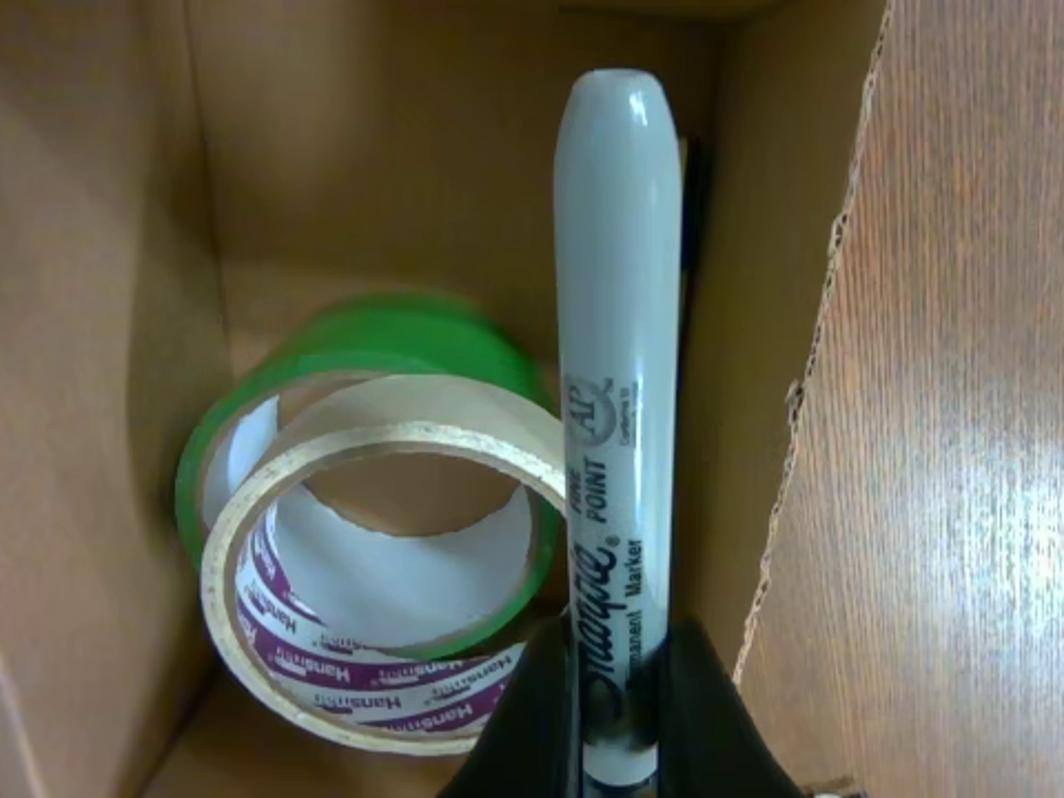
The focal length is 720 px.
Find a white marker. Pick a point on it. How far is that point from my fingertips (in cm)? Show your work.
Where the fingertips would meet: at (624, 656), depth ~ 9.5 cm
White marker: at (617, 147), depth ~ 5.8 cm
Ahead = object depth - fingertip depth = 5.8 - 9.5 = -3.7 cm
Right of the fingertips ~ 0.0 cm
Down from the fingertips ~ -5.4 cm
Total distance = sqrt(ahead**2 + right**2 + down**2) = sqrt((-3.7)**2 + 0.0**2 + (-5.4)**2) = 6.5 cm
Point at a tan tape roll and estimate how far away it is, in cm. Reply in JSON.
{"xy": [420, 413], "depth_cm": 14.5}
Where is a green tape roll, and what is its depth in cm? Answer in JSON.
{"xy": [386, 333], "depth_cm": 16.9}
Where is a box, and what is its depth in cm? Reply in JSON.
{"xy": [213, 165], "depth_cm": 18.5}
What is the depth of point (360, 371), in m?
0.155
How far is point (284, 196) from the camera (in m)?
0.189
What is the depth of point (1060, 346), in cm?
22.7
